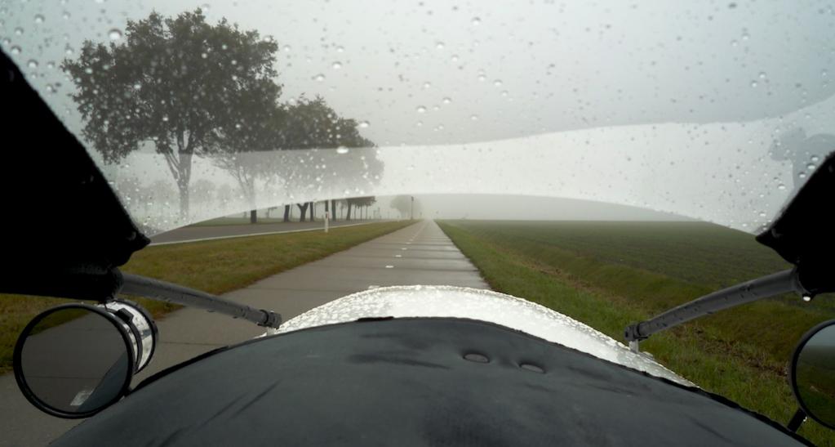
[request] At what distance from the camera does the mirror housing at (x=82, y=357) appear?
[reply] 0.441 metres
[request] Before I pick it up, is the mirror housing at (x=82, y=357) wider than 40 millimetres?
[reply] yes
